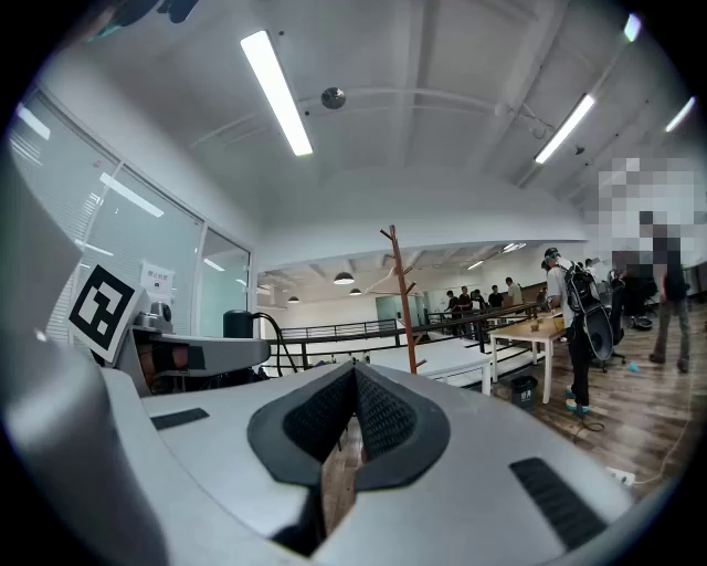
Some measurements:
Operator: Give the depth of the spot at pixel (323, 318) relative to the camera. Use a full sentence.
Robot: The distance from the camera to the spot at pixel (323, 318) is 6.87 metres.
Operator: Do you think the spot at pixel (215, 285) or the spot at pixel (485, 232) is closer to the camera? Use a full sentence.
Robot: Comparing the spot at pixel (215, 285) and the spot at pixel (485, 232), the smaller distance from the camera belongs to the spot at pixel (215, 285).
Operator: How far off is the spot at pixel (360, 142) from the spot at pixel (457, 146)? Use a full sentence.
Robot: A string stretched from the spot at pixel (457, 146) to the spot at pixel (360, 142) would measure 1.69 metres.
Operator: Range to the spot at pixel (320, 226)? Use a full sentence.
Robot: The distance from the camera to the spot at pixel (320, 226) is 2.59 metres.
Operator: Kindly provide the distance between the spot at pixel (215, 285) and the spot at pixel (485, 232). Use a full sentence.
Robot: Between the spot at pixel (215, 285) and the spot at pixel (485, 232), the distance is 4.12 metres.
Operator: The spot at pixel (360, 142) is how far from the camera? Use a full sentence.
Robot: The distance from the camera to the spot at pixel (360, 142) is 2.12 metres.
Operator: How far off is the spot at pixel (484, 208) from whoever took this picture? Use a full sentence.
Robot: The distance from the camera to the spot at pixel (484, 208) is 2.44 metres.
